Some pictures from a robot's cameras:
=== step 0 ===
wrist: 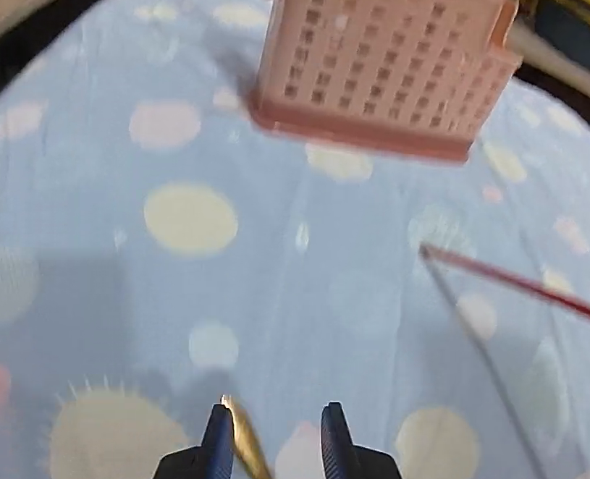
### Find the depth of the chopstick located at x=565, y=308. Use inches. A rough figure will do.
About 11 in

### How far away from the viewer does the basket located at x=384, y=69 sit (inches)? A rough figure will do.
About 11 in

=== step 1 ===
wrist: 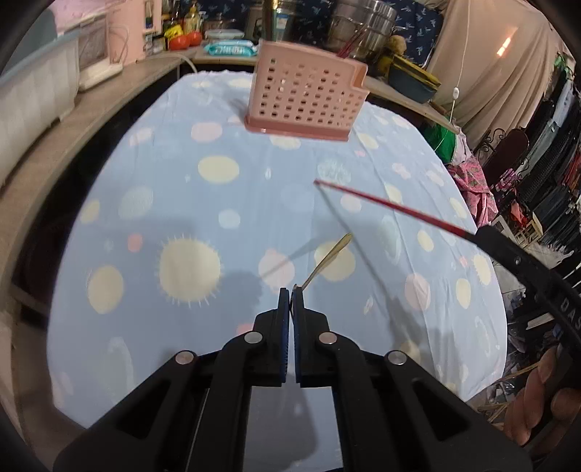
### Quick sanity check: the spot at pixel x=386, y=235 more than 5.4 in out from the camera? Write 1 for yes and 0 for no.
1

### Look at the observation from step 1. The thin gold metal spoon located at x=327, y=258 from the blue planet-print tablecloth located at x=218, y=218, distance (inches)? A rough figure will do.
About 5 in

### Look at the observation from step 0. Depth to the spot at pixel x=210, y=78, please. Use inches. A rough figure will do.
About 14 in

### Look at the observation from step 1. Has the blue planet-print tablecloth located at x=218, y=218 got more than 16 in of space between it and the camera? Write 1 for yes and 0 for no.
0

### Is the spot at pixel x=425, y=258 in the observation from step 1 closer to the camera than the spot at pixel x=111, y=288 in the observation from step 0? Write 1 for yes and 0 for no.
0

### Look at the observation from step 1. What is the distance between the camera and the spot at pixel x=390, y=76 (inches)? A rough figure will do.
About 28 in

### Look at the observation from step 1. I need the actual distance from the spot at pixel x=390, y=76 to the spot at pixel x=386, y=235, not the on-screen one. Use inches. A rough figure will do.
About 34 in

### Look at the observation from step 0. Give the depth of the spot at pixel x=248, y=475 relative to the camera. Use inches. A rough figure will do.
About 6 in

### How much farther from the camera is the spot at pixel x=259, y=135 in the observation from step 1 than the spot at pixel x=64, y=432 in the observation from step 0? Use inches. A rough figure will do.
6 in

